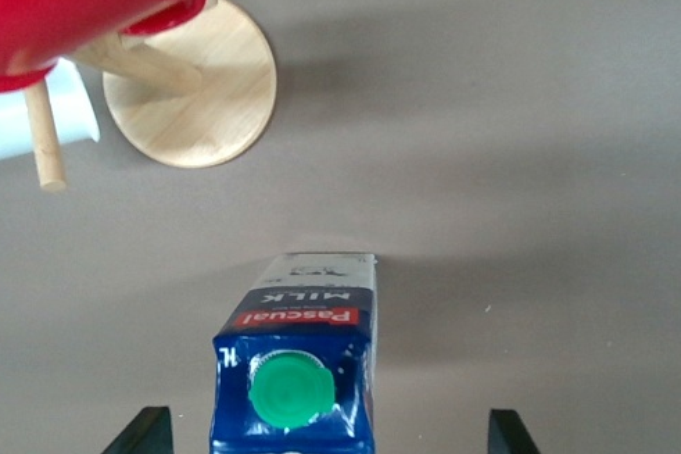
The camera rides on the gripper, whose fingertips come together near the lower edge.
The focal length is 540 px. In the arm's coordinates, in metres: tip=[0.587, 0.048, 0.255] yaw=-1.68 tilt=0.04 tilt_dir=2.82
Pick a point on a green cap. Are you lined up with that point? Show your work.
Green cap: pixel (293, 388)
Where the gripper would land: (341, 362)
Offset right in the image ≈ -0.020 m
Offset up in the image ≈ -0.008 m
Image right, in the arm's axes = (cos(yaw), sin(yaw)) = (cos(-1.68), sin(-1.68)) = (-0.109, -0.994)
Image up, in the arm's axes = (-sin(yaw), cos(yaw)) = (0.994, -0.109)
Move = offset right * image right + offset up * image up = -0.020 * (-0.109, -0.994) + (-0.008) * (0.994, -0.109) = (-0.006, 0.021) m
Target = tip + move = (0.587, 0.048) + (-0.006, 0.021) = (0.581, 0.069) m
Length of the move = sqrt((-0.006)^2 + 0.021^2) = 0.022 m
Lined up (within 0.02 m)? 0.022 >= 0.02, so no
